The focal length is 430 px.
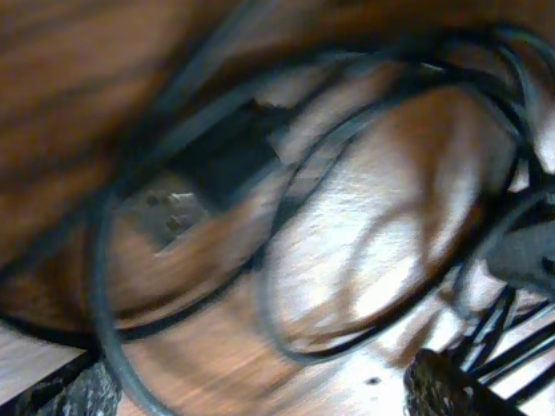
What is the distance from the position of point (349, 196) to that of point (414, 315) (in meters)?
0.060

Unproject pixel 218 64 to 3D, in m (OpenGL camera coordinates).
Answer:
(-0.011, 0.026, -0.079)

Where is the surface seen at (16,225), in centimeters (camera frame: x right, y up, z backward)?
(-4.5, -0.3, -7.4)

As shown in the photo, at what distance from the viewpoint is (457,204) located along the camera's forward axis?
12.7cm

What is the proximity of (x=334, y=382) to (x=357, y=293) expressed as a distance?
3.6cm

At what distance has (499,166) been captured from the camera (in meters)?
0.129

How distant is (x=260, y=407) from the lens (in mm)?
127

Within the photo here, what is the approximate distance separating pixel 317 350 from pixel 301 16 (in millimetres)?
90

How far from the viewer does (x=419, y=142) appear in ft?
0.359

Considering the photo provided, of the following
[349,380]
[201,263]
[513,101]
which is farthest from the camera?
[349,380]

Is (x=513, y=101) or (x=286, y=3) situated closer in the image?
(x=286, y=3)

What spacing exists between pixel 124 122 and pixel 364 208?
0.061m

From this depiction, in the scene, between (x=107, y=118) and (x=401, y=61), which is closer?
(x=107, y=118)

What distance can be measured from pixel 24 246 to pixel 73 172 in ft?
0.054

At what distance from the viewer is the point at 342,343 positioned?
13.1 cm

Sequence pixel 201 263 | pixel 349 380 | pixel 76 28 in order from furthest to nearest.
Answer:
1. pixel 349 380
2. pixel 201 263
3. pixel 76 28

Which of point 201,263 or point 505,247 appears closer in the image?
point 201,263

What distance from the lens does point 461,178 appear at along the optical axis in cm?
12.3

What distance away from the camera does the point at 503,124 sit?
122 millimetres

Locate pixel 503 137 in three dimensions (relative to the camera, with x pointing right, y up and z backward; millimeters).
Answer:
(65, 20, -124)

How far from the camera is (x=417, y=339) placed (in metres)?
0.150

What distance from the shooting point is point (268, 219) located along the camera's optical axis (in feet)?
0.322

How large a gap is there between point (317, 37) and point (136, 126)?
0.039 m
